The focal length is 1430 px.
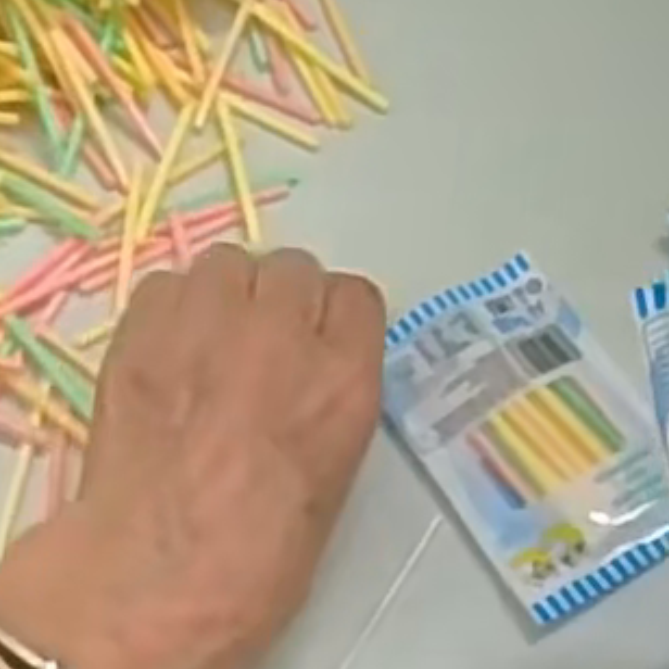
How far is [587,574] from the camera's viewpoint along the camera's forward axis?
386 millimetres

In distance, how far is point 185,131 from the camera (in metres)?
0.489

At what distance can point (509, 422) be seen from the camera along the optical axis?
412 millimetres

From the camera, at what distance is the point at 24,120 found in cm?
49.4

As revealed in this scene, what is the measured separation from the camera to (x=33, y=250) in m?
0.472

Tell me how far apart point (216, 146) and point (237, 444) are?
0.165 metres

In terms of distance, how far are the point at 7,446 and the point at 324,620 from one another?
4.32 inches

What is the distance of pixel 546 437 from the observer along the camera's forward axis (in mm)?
409

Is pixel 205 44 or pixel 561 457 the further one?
pixel 205 44

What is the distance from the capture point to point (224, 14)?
0.515 metres

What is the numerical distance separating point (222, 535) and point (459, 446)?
100 mm

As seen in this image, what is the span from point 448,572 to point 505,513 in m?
0.023

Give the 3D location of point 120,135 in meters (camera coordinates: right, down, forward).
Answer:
(-0.071, -0.066, 0.487)

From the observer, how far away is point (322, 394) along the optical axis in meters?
0.359

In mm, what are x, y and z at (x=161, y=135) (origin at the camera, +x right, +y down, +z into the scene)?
(-58, -67, 493)

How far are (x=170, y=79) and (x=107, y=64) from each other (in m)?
0.021

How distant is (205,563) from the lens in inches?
13.06

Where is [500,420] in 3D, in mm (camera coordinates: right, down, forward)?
(48, 25, 413)

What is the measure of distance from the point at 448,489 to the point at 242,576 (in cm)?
9.1
